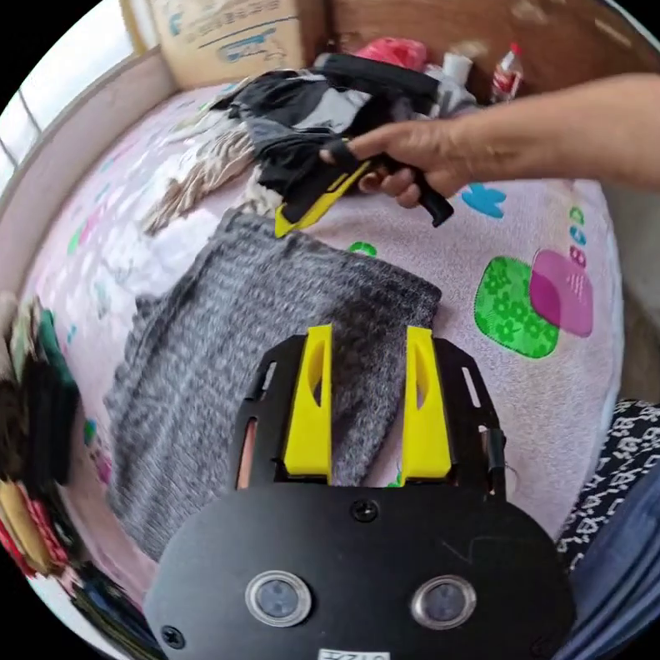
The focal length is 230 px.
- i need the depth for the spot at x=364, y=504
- 48 mm
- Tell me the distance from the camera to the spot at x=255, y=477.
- 61 mm
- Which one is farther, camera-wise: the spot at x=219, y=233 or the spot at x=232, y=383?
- the spot at x=219, y=233
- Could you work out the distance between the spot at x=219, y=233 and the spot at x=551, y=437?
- 601 mm
